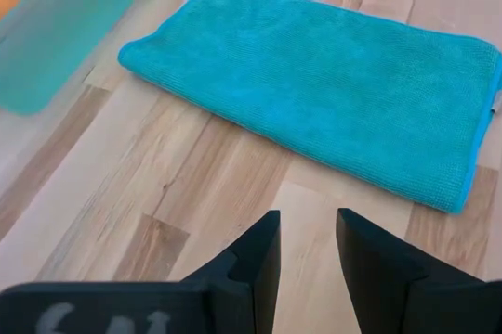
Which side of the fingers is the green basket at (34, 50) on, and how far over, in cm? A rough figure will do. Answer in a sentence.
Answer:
The lateral shift required before the jaws line up with the green basket at (34, 50) is 23 centimetres left.
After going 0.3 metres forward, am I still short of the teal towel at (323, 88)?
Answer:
no
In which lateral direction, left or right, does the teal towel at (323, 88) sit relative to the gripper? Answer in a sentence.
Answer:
The lateral correction needed for the teal towel at (323, 88) is to the right.
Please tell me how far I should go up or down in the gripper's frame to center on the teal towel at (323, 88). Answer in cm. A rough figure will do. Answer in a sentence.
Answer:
In the tool frame, the vertical correction needed to align with the teal towel at (323, 88) is 4 centimetres up.
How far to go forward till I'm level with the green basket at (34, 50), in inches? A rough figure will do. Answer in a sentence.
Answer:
Moving straight along its axis, the tool tip reaches the level of the green basket at (34, 50) after 8 inches.
